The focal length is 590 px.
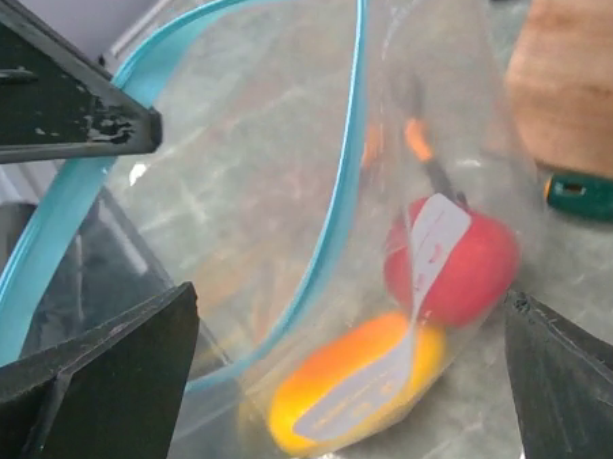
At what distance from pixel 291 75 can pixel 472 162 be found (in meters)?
0.182

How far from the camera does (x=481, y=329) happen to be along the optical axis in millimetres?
366

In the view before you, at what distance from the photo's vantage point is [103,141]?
0.182 m

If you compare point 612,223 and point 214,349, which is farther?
point 214,349

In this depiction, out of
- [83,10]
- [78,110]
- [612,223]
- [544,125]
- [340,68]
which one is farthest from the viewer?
[83,10]

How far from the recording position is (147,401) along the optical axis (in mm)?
121

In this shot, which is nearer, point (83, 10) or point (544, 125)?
point (544, 125)

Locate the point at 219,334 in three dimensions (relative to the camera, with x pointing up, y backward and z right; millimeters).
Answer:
(-78, -445, -63)

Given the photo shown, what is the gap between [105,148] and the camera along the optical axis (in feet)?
0.598

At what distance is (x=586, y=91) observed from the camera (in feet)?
1.232

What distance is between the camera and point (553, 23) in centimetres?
40.2

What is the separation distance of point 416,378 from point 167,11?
0.447 meters

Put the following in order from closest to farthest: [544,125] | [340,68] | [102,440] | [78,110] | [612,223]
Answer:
[102,440]
[78,110]
[612,223]
[544,125]
[340,68]

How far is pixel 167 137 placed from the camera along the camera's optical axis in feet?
1.755

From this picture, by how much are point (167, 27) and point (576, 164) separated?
28.1 centimetres

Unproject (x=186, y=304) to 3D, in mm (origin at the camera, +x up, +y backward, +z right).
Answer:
(-18, -146, -28)

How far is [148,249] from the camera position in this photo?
501mm

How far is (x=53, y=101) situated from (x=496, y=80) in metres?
0.322

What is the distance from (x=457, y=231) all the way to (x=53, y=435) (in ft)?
0.867

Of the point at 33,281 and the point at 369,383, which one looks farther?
the point at 369,383

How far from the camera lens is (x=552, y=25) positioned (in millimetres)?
402

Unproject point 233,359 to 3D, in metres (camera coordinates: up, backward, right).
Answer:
(-0.093, -0.433, -0.052)

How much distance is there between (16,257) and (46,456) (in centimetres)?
12.1
